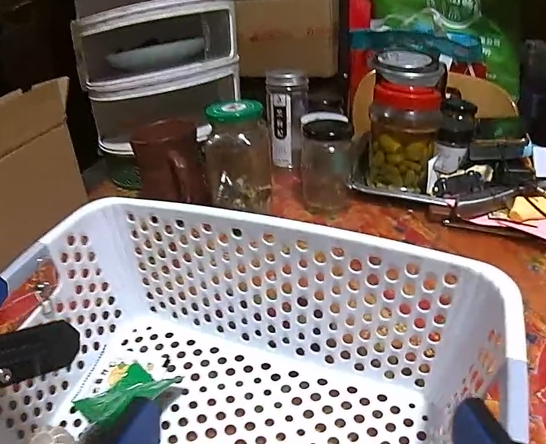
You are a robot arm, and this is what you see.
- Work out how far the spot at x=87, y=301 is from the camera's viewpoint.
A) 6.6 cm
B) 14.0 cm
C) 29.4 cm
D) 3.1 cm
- C
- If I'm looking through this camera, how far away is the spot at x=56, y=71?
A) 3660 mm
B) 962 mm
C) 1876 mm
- B
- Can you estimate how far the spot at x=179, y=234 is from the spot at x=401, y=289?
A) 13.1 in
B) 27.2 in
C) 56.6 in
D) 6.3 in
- D
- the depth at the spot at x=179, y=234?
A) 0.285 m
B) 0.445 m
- A
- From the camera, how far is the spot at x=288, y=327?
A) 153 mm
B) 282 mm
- B
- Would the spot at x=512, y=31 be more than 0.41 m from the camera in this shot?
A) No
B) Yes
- B
